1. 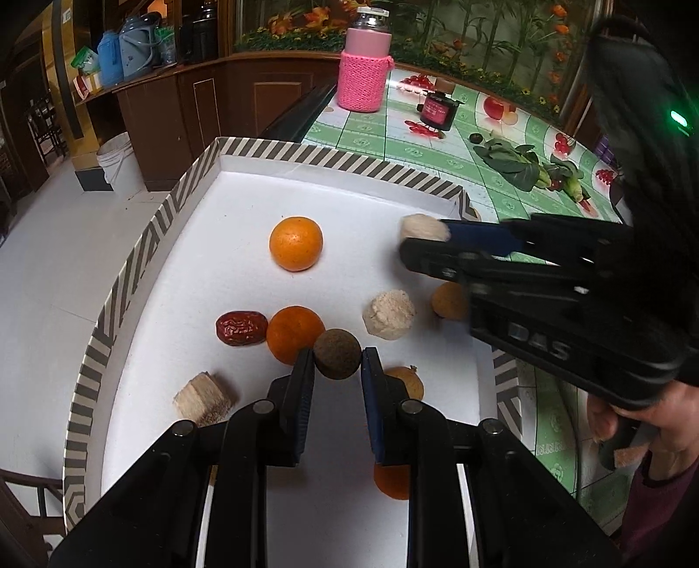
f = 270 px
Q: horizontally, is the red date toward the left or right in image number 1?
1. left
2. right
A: 1.
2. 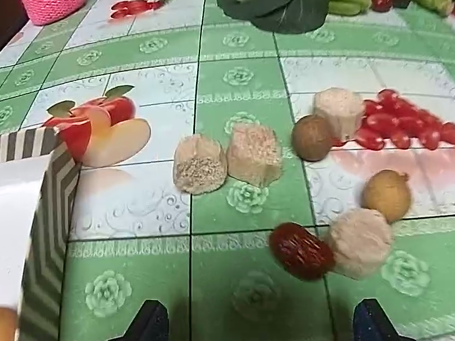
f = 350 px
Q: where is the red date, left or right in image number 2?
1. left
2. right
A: 2.
